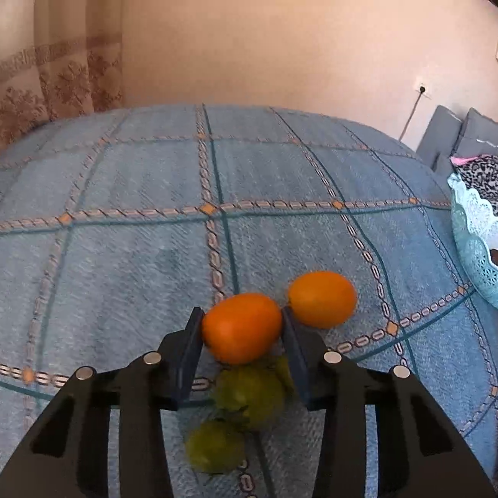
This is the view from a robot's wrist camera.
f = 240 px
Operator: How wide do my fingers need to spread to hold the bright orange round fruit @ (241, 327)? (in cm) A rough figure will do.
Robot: The real width of the bright orange round fruit @ (241, 327) is roughly 4 cm.
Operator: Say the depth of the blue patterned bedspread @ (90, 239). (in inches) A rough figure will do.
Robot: The blue patterned bedspread @ (90, 239) has a depth from the camera of 6 in.
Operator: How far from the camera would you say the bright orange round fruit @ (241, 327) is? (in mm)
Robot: From the lens, the bright orange round fruit @ (241, 327) is about 97 mm away.
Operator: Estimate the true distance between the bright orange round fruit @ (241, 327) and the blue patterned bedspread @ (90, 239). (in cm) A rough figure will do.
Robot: distance from the bright orange round fruit @ (241, 327) to the blue patterned bedspread @ (90, 239) is roughly 13 cm
